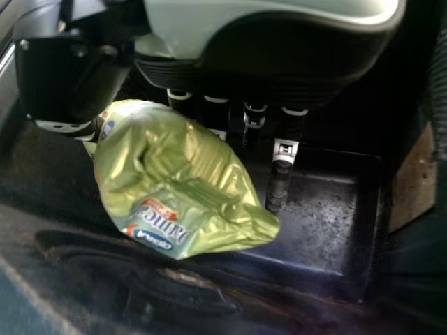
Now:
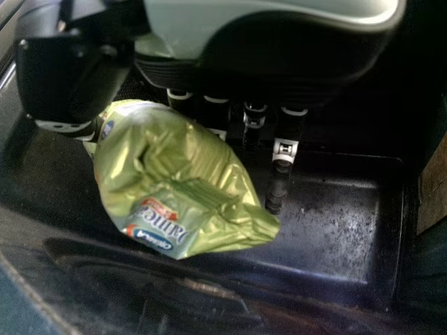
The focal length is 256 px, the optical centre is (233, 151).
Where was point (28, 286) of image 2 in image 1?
[25, 284]
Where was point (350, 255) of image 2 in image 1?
[327, 247]
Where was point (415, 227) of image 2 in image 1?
[387, 225]
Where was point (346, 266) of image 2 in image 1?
[322, 258]
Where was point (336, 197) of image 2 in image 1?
[315, 191]
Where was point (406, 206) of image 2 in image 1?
[382, 204]
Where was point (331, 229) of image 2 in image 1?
[309, 222]
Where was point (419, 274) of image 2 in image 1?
[388, 271]
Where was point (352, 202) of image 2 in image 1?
[330, 196]
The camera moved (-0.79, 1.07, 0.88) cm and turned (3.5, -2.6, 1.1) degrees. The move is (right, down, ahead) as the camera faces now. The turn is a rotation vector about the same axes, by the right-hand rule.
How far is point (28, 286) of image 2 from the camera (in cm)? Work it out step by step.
In image 1: (25, 284)
Lens distortion: too large to triangulate
Depth ≈ 4.7 cm
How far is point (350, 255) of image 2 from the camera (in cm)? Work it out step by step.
In image 1: (327, 247)
Lens distortion: too large to triangulate
Depth ≈ 26.2 cm
